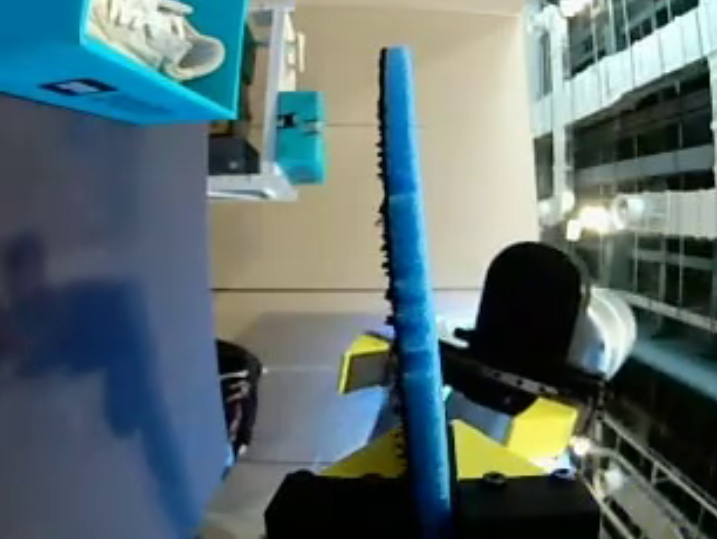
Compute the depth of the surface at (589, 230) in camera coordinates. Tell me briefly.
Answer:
Close to 621.6 cm.
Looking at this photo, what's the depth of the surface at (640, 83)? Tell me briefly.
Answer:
It's roughly 453.3 cm from the lens.
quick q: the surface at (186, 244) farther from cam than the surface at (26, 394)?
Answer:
Yes
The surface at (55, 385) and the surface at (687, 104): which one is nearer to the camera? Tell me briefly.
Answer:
Should be the surface at (55, 385).
